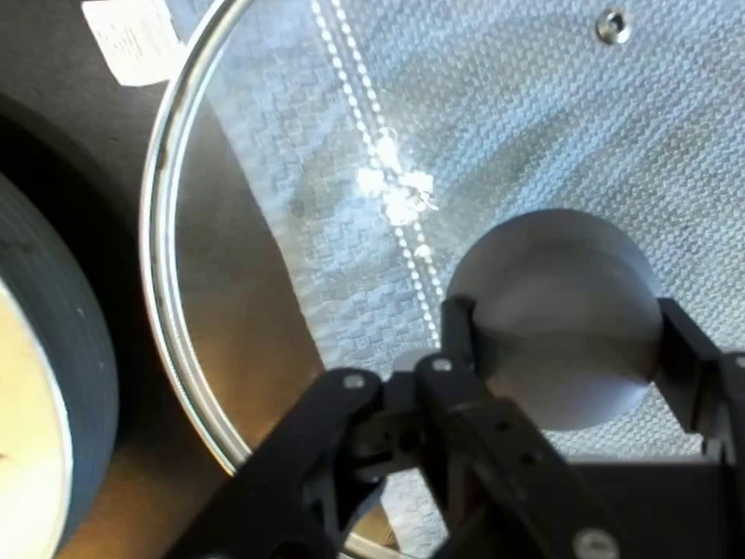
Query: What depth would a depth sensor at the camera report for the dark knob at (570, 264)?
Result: 14.7 centimetres
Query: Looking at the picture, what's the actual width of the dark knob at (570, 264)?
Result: 5.3 centimetres
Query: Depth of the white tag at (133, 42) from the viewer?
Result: 23.6 centimetres
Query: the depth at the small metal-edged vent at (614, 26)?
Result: 24.2 centimetres
